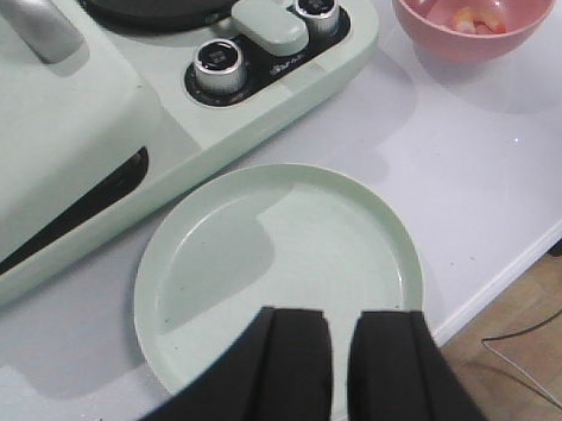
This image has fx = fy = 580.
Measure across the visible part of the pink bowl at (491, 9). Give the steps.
Actual size ≈ 12.1 cm
Opposite edges: (395, 9), (550, 9)
Apparent size = 550 − 395 = 155 px
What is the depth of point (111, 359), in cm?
36.6
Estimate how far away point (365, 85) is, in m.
0.49
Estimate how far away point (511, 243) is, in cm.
41.9
